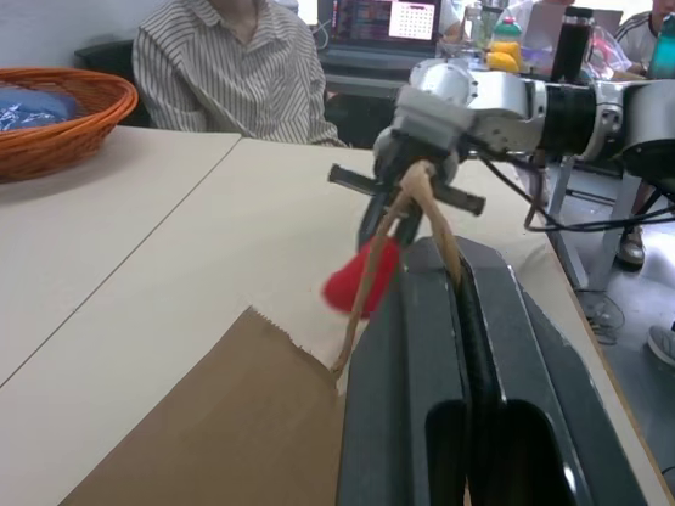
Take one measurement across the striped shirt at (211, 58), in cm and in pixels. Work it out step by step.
True size ≈ 36.2 cm
Endpoints: (134, 50), (321, 71)
Apparent size = √((321 − 134)² + (71 − 50)²) = 188 px
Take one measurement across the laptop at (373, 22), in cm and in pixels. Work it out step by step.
True size ≈ 28.8 cm
Endpoints: (330, 20), (436, 27)
Apparent size = √((436 − 330)² + (27 − 20)²) = 106 px
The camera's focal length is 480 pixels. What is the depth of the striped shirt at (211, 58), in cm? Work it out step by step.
Depth = focal length × true size / apparent size = 480 × 36.2 / 188 = 92.4 cm
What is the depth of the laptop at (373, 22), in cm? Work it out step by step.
Depth = focal length × true size / apparent size = 480 × 28.8 / 106 = 130.4 cm
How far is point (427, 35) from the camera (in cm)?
131.0
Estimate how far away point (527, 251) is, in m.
0.503
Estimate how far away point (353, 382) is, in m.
0.066
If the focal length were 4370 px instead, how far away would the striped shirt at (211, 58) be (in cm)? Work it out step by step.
Depth = focal length × true size / apparent size = 4370 × 36.2 / 188 = 841.5 cm
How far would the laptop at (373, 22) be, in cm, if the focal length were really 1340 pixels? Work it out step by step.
Depth = focal length × true size / apparent size = 1340 × 28.8 / 106 = 364.1 cm
